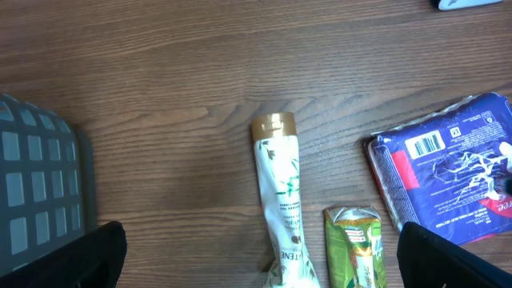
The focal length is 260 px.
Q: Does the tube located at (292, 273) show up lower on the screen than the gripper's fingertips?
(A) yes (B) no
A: A
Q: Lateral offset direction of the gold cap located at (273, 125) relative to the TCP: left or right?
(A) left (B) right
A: B
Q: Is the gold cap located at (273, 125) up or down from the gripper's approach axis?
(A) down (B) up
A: A
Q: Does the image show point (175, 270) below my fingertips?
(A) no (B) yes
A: B
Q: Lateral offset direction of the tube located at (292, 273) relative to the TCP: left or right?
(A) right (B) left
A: A
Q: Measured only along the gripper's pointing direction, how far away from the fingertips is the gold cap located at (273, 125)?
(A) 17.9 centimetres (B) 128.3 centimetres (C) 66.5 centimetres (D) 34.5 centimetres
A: A
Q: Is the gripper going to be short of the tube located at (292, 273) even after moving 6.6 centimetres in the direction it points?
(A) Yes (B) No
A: A
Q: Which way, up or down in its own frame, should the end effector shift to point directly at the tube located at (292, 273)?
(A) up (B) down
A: B
